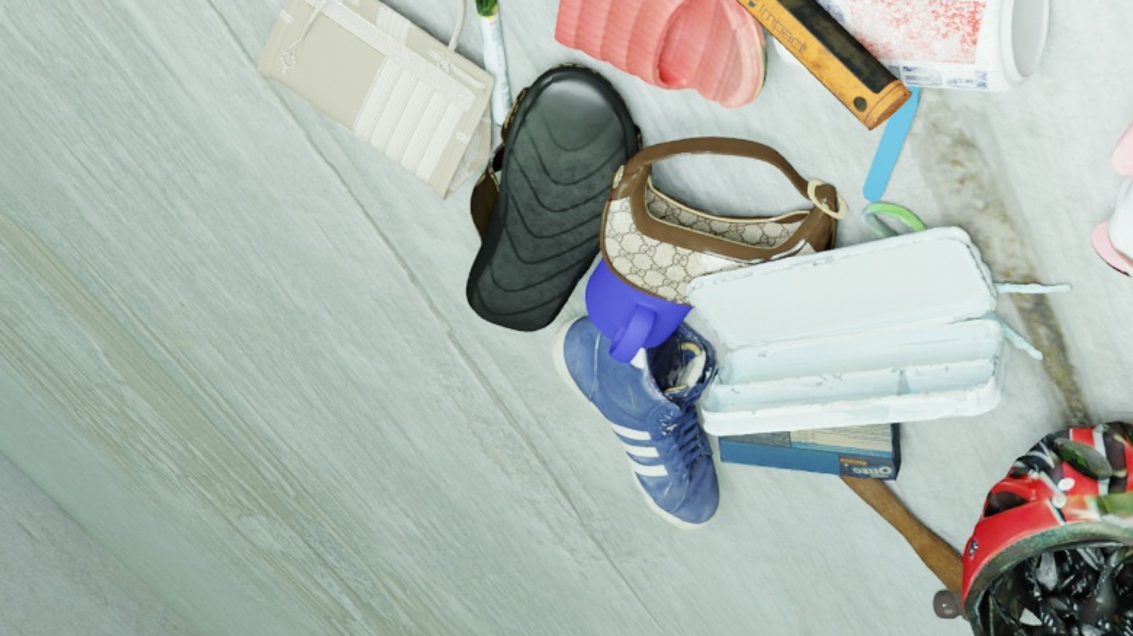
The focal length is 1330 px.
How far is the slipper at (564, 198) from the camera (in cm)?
101.1
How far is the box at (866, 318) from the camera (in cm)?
89.0
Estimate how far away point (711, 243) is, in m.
0.892
